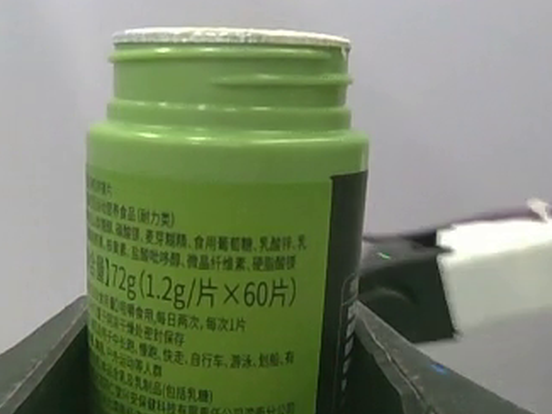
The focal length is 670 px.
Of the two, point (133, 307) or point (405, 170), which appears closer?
point (133, 307)

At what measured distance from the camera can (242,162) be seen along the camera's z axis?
0.310 feet

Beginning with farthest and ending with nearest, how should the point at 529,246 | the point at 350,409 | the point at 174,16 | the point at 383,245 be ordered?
the point at 174,16 > the point at 383,245 > the point at 529,246 > the point at 350,409

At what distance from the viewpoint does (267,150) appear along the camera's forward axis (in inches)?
3.75

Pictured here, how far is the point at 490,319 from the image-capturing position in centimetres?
41.7

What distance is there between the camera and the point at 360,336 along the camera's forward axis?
116 millimetres

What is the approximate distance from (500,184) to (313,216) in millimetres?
650

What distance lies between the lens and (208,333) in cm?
9.9

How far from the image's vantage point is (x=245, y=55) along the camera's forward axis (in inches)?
3.75

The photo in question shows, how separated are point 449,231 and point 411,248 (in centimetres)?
3.0

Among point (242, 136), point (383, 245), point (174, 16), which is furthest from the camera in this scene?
point (174, 16)

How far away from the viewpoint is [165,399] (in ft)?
0.333

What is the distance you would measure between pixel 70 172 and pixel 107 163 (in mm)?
698

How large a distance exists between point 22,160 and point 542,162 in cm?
57.4

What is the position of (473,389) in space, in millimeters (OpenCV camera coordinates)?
(27, 25, 94)

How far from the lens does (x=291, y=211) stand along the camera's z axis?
0.098 metres

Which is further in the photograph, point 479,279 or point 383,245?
point 383,245

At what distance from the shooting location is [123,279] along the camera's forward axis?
102 millimetres

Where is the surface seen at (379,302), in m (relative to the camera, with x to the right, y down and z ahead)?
(0.064, 0.060, 0.419)

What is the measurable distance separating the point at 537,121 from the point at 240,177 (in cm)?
65.5

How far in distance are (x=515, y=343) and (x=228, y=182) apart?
0.694 m

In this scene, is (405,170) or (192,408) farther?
(405,170)

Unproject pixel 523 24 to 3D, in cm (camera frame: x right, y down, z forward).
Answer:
(23.9, -17.6, 66.8)
